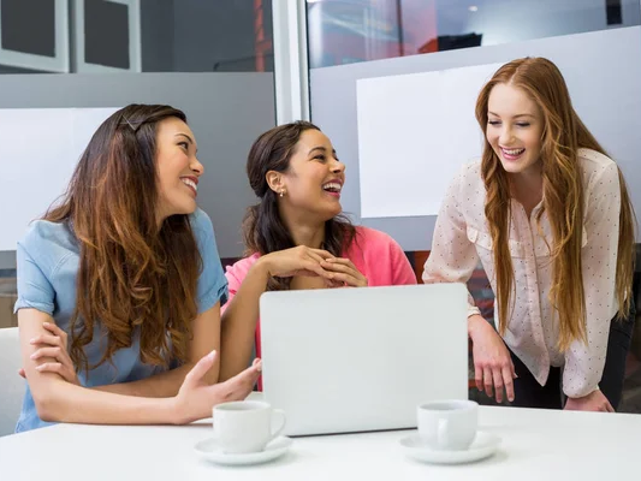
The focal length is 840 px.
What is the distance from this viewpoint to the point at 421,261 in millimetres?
3108

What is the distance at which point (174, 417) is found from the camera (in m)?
1.47

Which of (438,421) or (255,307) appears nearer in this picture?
(438,421)

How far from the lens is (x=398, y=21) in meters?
3.18

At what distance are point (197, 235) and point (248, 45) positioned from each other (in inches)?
59.5

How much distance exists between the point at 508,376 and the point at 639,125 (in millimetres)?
1124

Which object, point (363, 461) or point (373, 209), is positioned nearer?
point (363, 461)

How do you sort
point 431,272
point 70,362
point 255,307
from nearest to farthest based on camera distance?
1. point 70,362
2. point 255,307
3. point 431,272

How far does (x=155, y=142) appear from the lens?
2044 millimetres

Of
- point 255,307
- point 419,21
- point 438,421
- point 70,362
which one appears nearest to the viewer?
point 438,421

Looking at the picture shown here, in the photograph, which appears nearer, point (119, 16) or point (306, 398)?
point (306, 398)

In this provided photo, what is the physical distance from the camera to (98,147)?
2027mm

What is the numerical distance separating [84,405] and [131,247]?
0.44m

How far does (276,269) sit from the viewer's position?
212 cm

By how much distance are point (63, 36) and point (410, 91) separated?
1.36 metres

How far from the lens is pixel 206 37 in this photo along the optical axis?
3.36m

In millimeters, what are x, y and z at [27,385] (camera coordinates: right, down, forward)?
(-679, 335, 1954)

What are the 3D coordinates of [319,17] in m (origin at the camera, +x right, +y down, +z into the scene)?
(0.00, -0.89, 3.36)

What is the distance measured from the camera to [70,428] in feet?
4.94

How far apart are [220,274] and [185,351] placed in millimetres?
224

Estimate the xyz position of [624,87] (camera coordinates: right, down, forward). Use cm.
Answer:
(97, -49, 269)

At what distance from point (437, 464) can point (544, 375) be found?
4.33 ft

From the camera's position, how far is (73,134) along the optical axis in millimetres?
3210
